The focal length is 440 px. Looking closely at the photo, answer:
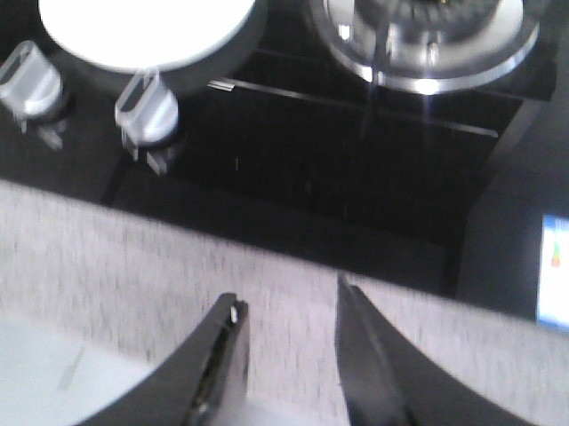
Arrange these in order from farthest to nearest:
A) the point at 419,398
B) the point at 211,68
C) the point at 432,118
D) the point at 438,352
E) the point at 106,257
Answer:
the point at 211,68 > the point at 432,118 > the point at 106,257 > the point at 438,352 > the point at 419,398

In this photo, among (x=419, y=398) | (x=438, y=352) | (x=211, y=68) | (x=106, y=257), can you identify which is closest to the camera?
(x=419, y=398)

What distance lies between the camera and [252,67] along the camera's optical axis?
34.6 cm

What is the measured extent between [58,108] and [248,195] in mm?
168

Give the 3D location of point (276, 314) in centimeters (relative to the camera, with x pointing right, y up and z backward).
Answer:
(-0.3, -6.8, -26.7)

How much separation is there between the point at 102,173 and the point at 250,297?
0.14m

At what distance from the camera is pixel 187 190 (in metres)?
0.30

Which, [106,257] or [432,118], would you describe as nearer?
[106,257]

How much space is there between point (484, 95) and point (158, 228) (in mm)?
251

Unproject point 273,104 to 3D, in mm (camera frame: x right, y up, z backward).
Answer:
(-6, 74, -330)

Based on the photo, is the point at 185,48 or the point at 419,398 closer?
the point at 419,398

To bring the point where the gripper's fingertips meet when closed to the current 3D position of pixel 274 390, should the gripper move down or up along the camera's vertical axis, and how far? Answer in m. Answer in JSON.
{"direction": "down", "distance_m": 0.075}

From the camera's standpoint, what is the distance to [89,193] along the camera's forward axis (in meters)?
0.31

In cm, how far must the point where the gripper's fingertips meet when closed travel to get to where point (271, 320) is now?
15.5

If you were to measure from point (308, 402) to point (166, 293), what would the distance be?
0.11 m

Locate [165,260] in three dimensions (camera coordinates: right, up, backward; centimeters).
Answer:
(-7.6, -3.8, -28.6)

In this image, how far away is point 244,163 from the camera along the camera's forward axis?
1.016ft

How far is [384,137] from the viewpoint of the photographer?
0.31m

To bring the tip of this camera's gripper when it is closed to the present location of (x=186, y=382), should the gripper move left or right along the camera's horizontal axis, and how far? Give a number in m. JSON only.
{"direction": "left", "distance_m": 0.019}

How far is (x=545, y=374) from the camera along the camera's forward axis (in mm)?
245

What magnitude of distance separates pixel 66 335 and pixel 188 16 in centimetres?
26.4

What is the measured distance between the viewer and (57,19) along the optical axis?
0.36 metres

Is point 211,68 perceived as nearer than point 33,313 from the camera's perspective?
No

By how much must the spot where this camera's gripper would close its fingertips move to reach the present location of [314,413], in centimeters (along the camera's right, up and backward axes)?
(1.5, -8.4, -12.7)

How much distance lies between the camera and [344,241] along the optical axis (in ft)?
0.92

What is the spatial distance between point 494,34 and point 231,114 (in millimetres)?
209

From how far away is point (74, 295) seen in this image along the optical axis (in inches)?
10.95
